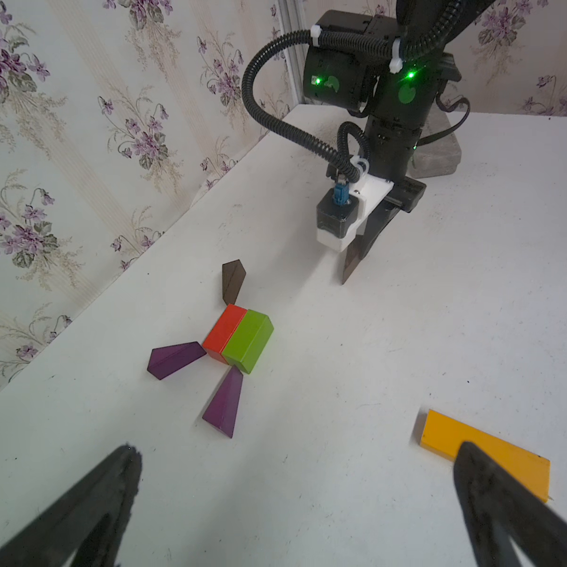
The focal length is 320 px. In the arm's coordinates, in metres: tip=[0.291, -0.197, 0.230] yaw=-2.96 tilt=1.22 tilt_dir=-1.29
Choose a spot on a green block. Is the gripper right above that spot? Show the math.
Green block: at (246, 343)
Going straight down, the gripper lands at: (367, 538)
Gap right in the image: about -0.105 m
Gap up in the image: about 0.163 m
Image right, in the arm's axes = (cos(yaw), sin(yaw)) = (cos(-2.96), sin(-2.96)) = (-0.984, -0.181)
Image up, in the arm's axes = (-sin(yaw), cos(yaw)) = (0.181, -0.984)
Move = gap right * image right + gap up * image up = -0.105 * (-0.984, -0.181) + 0.163 * (0.181, -0.984) = (0.133, -0.141) m
Goal = tip + move = (0.291, -0.197) + (0.133, -0.141) = (0.424, -0.338) m
Length of the move = sqrt(0.133^2 + (-0.141)^2) = 0.194 m
Lined up (within 0.02 m)? 0.194 >= 0.02, so no
